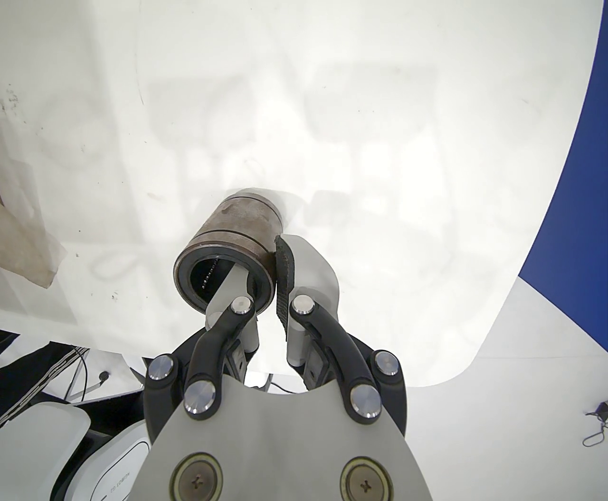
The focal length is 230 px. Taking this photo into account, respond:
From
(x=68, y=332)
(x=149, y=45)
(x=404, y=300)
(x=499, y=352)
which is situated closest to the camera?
(x=149, y=45)

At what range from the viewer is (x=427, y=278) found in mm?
181

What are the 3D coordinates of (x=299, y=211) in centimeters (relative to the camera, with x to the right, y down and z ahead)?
(0.5, -2.4, 17.0)

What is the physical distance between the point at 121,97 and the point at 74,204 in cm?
10.8

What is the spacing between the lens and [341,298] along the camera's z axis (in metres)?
0.200

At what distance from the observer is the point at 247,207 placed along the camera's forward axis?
0.139 meters

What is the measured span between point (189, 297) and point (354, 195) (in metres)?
0.123

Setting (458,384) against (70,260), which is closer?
(70,260)

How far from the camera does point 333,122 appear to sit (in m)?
0.142

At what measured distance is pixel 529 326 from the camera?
98.0 centimetres

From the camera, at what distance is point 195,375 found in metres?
0.063

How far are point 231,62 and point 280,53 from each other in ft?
0.100

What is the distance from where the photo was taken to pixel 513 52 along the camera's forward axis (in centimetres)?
11.1

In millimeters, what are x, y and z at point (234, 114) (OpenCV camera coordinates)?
(-38, -85, 147)

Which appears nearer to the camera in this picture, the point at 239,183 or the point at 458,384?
the point at 239,183

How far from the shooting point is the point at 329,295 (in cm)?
9.4

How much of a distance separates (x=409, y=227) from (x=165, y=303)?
236 millimetres

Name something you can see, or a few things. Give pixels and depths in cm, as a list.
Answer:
- metal sleeve [236, 228]: 11.6 cm
